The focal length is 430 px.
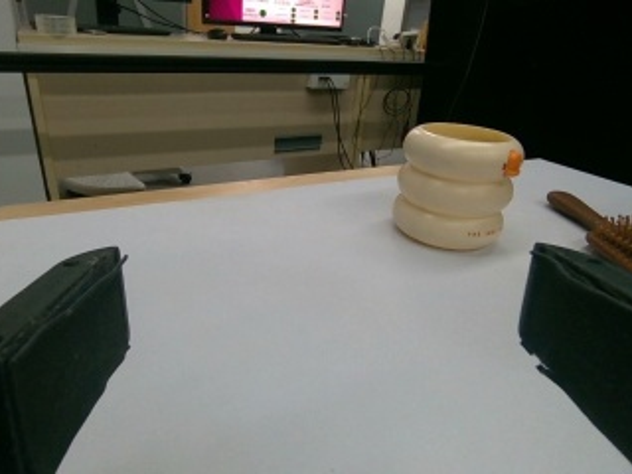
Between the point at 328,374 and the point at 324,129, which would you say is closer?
the point at 328,374

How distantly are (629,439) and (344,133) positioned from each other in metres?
1.767

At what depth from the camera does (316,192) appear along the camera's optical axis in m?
0.517

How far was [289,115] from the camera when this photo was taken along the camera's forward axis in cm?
162.7

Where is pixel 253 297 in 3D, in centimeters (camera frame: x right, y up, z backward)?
(-4.5, -4.3, -30.5)

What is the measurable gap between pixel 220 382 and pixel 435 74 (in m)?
1.509

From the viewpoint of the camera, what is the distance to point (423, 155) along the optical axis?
37.6cm

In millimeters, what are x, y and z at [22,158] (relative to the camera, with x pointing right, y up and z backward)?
(-878, 234, -1204)

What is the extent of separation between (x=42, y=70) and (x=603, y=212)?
1086 mm

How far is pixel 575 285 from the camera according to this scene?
0.271ft

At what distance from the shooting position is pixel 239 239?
386mm

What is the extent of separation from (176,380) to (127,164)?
1.347 meters

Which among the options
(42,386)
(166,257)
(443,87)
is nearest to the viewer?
(42,386)

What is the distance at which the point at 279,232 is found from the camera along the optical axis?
408 mm

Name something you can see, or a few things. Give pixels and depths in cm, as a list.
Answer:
- cup (455, 186): 37.4 cm

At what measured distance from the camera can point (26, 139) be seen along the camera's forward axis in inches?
46.79

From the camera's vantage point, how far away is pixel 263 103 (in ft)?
5.094
